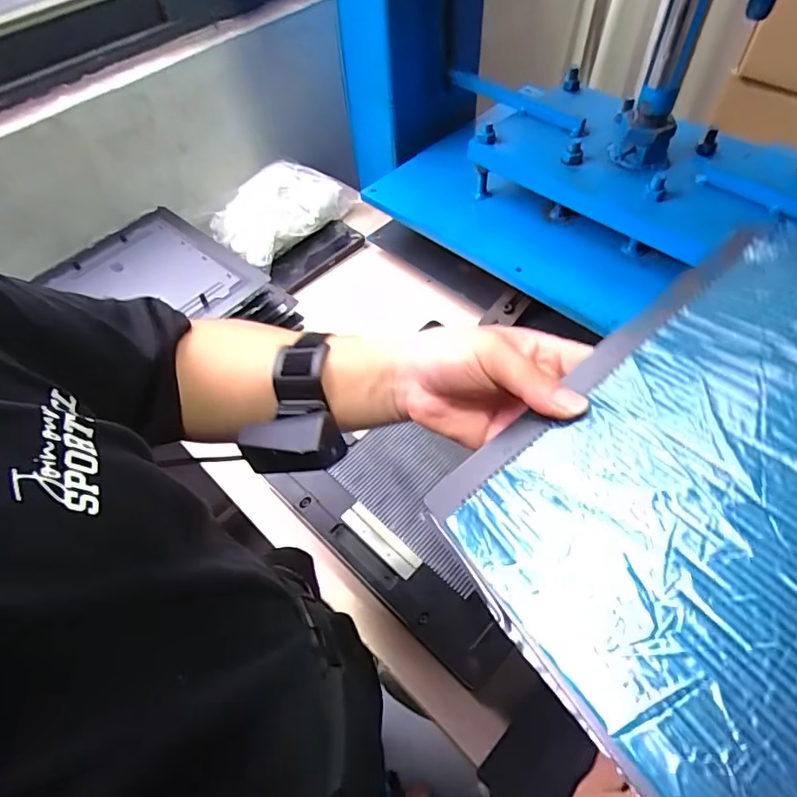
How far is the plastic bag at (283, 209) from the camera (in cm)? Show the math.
Opposite edges: (229, 248), (327, 174)
Real span: about 18.9 cm
Apparent span = sqrt((327 - 229)^2 + (248 - 174)^2) = 123 px
Focal length: about 530 px
Depth = focal length * real span / apparent span = 530 * 18.9 / 123 = 81.4 cm
